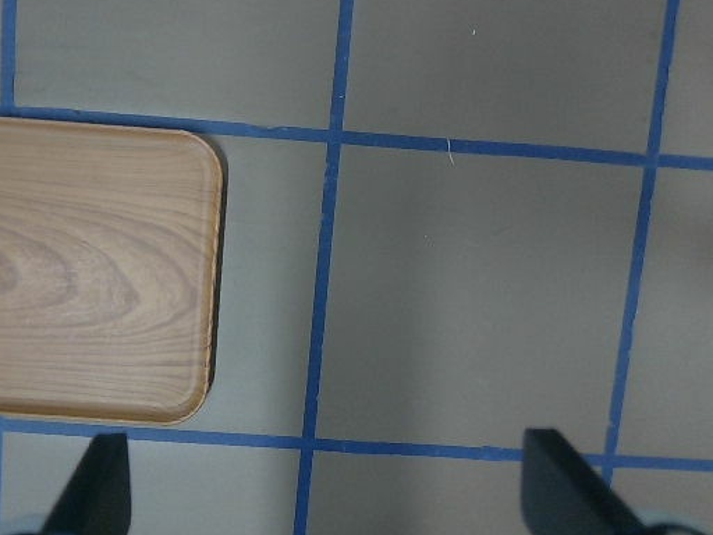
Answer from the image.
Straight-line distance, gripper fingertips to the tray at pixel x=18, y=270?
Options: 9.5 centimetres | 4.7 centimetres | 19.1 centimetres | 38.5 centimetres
38.5 centimetres
